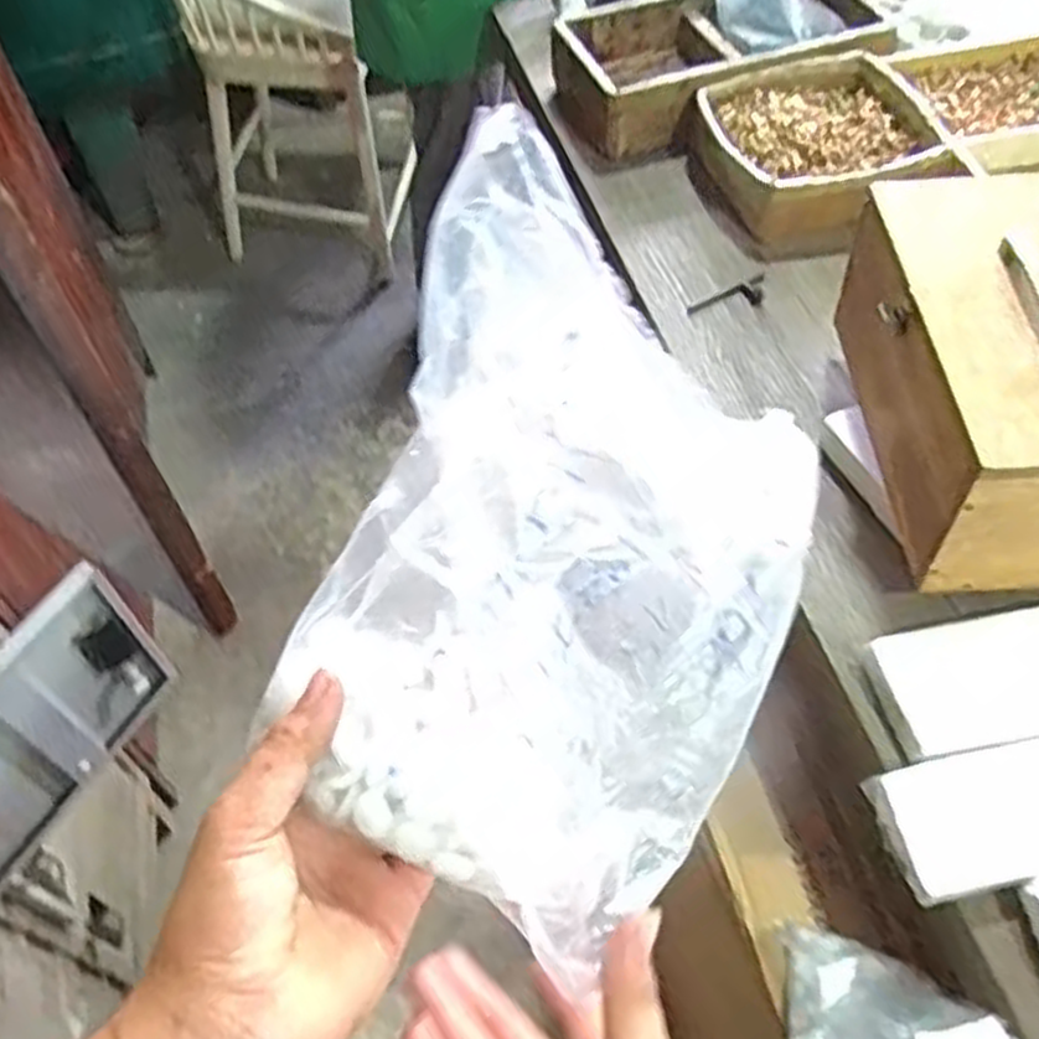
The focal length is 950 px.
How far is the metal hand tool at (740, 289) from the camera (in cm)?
109.4
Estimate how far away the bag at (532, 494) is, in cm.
39.0
